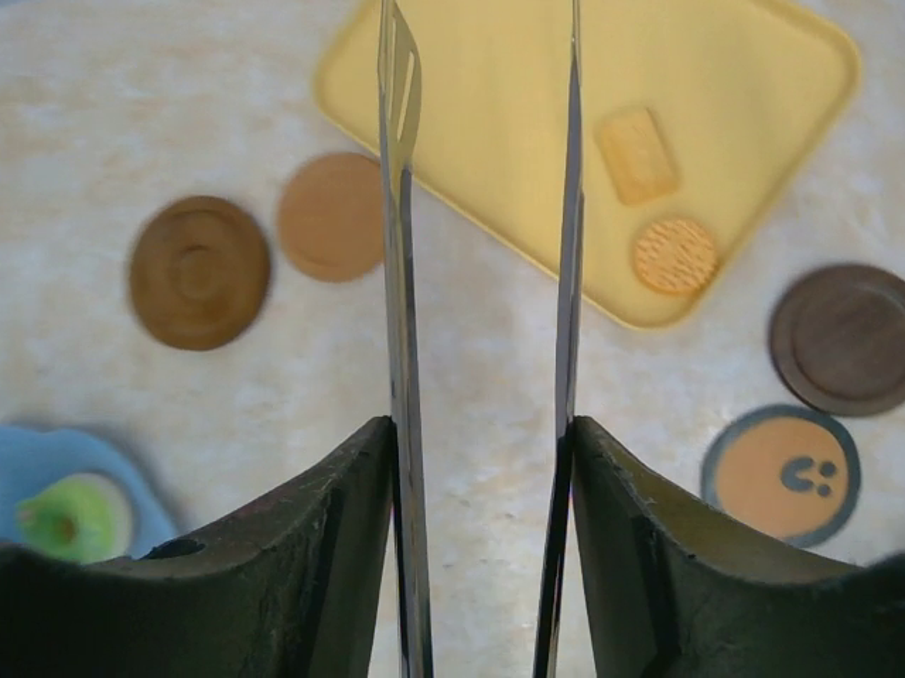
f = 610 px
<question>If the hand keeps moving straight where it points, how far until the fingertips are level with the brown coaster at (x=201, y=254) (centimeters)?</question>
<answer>24.4 centimeters along the approach axis.</answer>
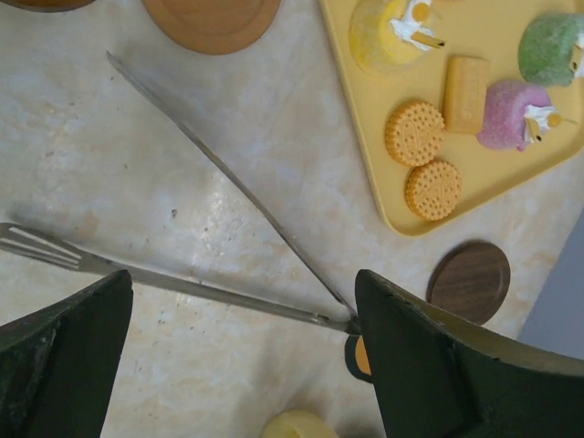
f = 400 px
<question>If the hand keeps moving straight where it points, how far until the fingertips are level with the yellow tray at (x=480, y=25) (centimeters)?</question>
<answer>22.5 centimeters along the approach axis.</answer>
